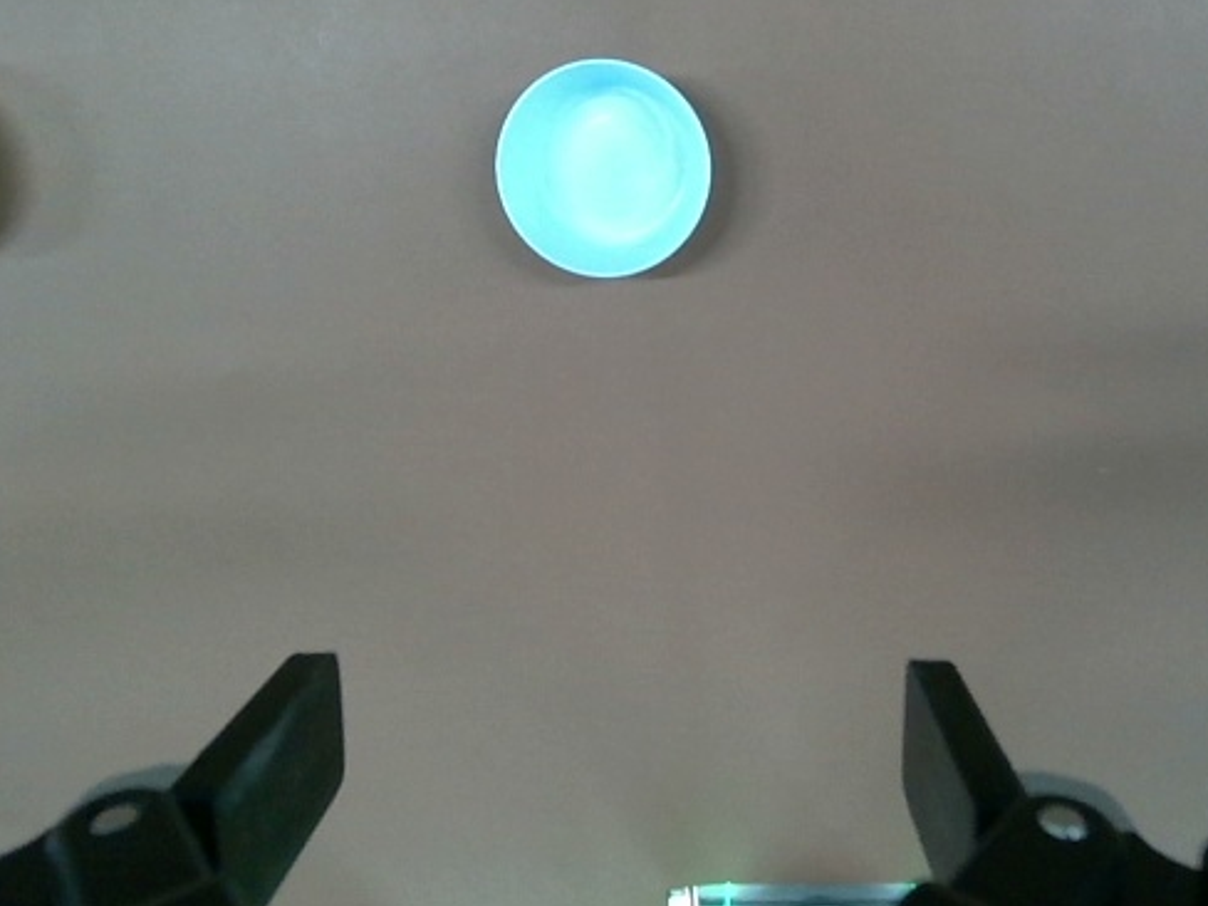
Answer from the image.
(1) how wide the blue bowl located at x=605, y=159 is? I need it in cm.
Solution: roughly 12.1 cm
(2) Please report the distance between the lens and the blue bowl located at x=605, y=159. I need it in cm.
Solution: roughly 56.8 cm
